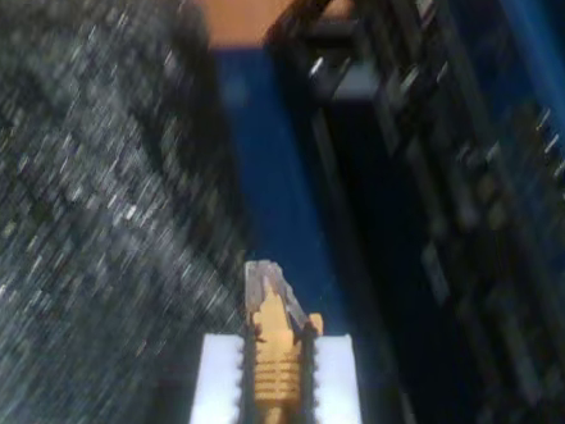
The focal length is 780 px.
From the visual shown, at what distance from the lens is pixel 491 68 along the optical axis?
0.459 m

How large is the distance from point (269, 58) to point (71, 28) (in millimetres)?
180

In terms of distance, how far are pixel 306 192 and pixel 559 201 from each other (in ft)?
0.799

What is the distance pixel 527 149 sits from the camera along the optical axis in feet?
1.463

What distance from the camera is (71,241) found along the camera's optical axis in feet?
1.688

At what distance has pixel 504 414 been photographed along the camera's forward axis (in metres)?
0.486

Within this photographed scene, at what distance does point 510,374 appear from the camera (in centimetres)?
47.6

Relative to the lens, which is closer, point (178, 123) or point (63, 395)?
point (63, 395)

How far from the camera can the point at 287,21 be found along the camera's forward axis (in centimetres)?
65.4

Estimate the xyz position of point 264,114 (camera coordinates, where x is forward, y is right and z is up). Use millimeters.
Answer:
(643, -15, 81)

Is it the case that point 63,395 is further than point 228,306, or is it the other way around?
point 228,306

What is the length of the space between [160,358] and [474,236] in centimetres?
21.9

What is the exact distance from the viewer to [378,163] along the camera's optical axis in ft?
1.841

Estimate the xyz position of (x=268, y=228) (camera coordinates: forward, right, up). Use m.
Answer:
(0.607, -0.011, -0.013)

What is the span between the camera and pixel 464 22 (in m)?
0.471

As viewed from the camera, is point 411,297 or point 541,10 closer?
point 541,10

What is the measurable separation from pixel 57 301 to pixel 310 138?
0.243 metres

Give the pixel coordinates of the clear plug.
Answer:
(265,288)
